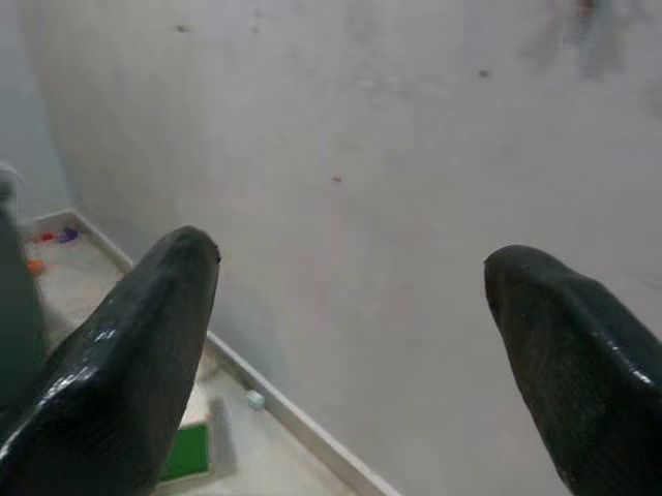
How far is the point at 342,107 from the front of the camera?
59.5cm

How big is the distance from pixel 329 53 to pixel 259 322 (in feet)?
1.942

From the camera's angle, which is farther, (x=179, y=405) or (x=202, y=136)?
(x=202, y=136)

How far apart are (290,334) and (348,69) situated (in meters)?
0.536

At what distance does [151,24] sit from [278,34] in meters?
0.374

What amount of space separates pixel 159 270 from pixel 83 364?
23 mm

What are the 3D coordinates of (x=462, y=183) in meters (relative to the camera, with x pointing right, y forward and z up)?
(0.158, 0.516, 0.073)

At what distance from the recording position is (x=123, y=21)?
892 millimetres

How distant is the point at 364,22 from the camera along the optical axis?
1.731 feet

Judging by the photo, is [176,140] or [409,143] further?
[176,140]

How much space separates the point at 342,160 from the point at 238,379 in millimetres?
718

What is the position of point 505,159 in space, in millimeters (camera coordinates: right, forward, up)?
(193, 474, 94)

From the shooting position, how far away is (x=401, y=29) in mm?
499

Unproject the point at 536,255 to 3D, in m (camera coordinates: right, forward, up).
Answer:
(0.043, 0.090, -0.003)

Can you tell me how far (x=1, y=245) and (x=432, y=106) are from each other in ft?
2.839

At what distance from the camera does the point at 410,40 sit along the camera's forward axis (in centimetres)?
49.8

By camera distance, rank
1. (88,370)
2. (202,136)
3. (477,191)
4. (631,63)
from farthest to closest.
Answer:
(202,136) → (477,191) → (631,63) → (88,370)

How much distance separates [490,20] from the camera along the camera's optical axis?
434 mm

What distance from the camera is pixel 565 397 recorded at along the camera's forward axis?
71 mm

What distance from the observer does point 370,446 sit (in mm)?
827

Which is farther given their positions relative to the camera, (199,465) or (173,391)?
(199,465)

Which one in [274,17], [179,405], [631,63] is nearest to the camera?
[179,405]

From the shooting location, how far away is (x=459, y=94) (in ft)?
1.582
